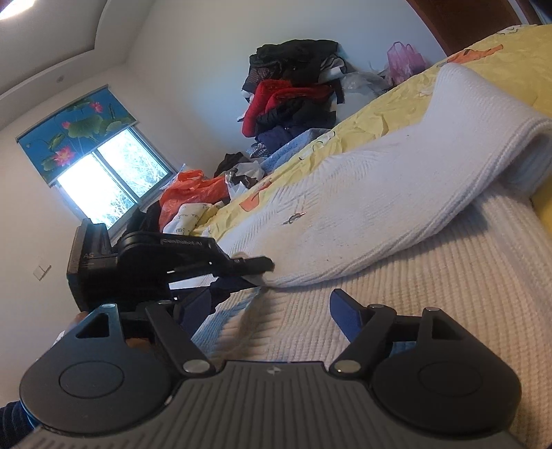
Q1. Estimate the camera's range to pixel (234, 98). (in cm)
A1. Maybe 233.7 centimeters.

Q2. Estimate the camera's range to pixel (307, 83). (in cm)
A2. Maybe 152.3 centimeters.

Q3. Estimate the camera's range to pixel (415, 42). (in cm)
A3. Maybe 136.8 centimeters.

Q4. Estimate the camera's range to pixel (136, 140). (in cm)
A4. Maybe 239.5 centimeters.

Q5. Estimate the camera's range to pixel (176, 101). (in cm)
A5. Maybe 255.6 centimeters.

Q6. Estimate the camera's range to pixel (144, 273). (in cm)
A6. Maybe 17.5 centimeters.

